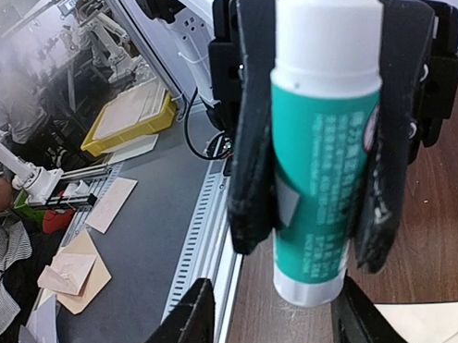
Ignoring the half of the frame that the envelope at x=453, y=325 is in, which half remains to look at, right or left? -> left
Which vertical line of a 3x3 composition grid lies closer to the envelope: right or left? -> right
